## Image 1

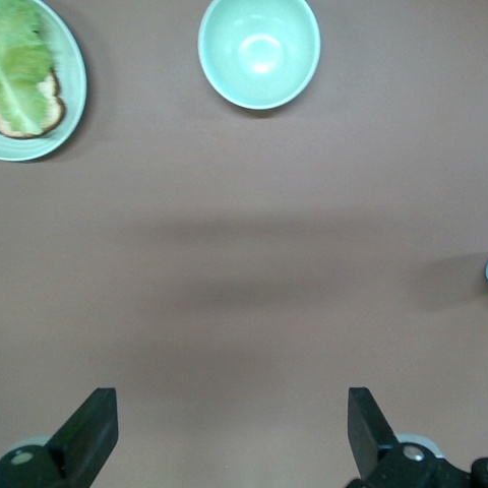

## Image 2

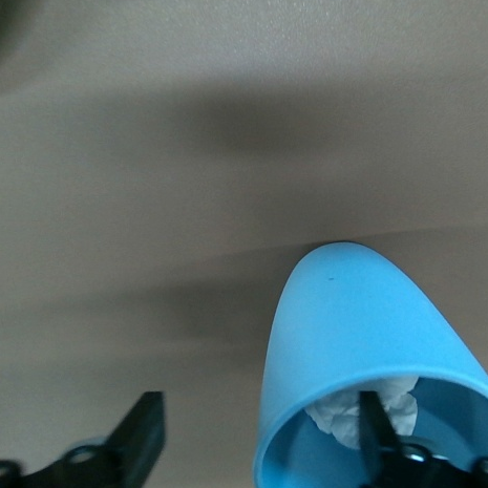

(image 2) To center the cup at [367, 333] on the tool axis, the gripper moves 3.4 cm right and 4.3 cm up.
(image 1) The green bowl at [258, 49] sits 47.5 cm from the camera.
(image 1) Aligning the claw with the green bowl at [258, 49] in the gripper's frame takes 1.0 cm right and 27.5 cm up.
